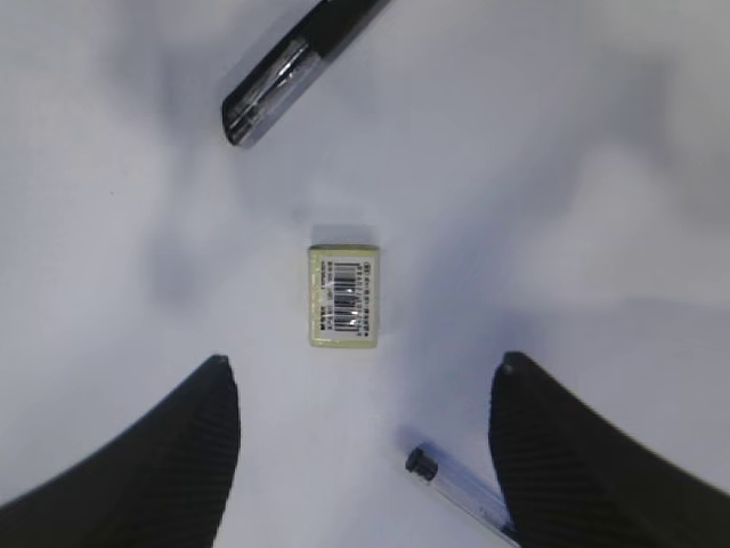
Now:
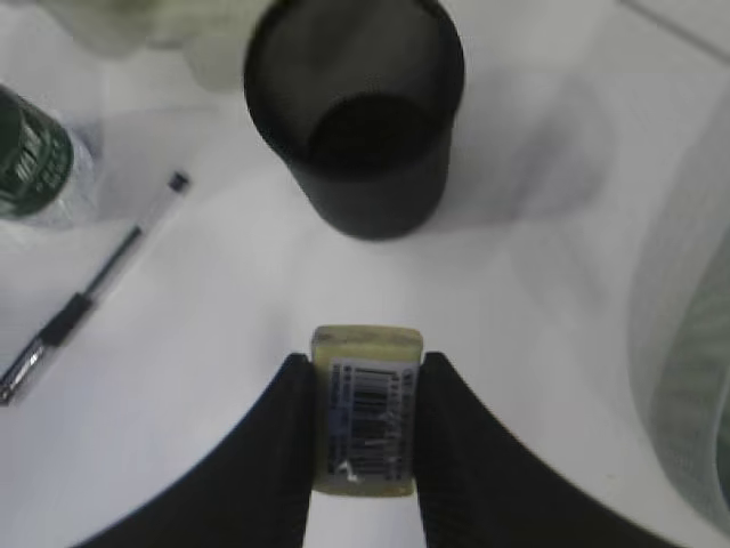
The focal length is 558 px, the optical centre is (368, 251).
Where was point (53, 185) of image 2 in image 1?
out of view
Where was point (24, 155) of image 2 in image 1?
out of view
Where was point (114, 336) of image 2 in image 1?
[426, 50]
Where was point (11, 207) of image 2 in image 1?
out of view
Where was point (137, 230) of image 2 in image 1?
out of view
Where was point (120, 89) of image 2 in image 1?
out of view
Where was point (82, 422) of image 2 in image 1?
[363, 191]
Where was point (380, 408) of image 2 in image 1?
moved
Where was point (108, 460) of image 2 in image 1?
[406, 255]
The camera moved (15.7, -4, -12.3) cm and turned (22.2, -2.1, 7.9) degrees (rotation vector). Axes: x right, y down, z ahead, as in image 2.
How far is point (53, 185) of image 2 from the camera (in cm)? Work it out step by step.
Same point in image 1: out of view, so can't triangulate
Depth ~ 28.7 cm
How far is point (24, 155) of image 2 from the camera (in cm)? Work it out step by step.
Same point in image 1: out of view, so can't triangulate
Depth ~ 26.3 cm
